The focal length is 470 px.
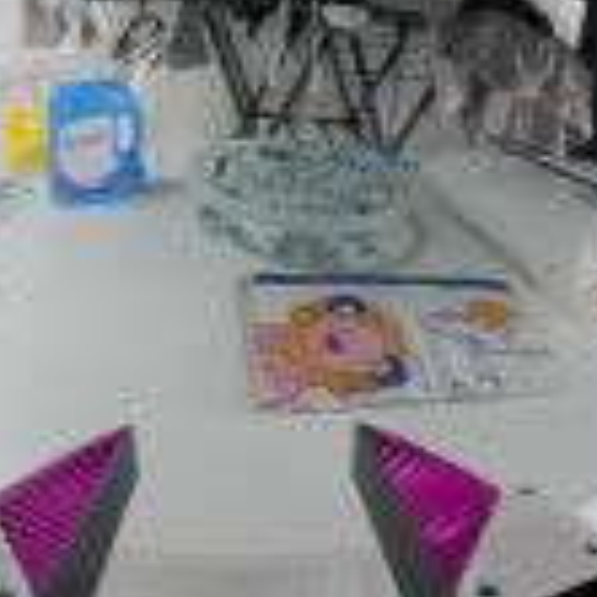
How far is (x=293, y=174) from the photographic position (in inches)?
28.36

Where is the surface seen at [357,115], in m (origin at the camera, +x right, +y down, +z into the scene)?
(0.234, -0.680, 1.671)

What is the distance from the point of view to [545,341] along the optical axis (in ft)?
1.743

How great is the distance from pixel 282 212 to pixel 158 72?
137.8 centimetres

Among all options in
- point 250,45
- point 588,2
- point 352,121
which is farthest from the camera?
point 352,121

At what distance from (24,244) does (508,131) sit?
1243mm

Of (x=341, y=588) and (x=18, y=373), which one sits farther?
(x=341, y=588)

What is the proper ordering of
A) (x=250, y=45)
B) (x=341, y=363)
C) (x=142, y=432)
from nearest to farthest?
(x=142, y=432), (x=341, y=363), (x=250, y=45)

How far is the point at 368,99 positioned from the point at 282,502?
3.781 feet

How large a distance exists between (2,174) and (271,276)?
528 mm

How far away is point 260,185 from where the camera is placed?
0.686 meters

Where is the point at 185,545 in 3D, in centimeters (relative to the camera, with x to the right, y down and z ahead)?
(-7.2, 17.2, 28.5)

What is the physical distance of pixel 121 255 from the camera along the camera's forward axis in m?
0.553

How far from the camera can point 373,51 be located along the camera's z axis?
1.197 meters

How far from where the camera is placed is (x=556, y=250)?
21.57 inches

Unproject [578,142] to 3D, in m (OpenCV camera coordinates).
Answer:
(0.893, -0.458, 1.224)

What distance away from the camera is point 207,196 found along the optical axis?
0.580m

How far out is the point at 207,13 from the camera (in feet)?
3.566

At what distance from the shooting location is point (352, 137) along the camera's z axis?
64.18 inches

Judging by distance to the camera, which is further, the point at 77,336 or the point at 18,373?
the point at 77,336

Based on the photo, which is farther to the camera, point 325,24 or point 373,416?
point 325,24

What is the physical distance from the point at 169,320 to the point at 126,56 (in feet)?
2.534

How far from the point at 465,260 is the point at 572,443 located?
335 mm
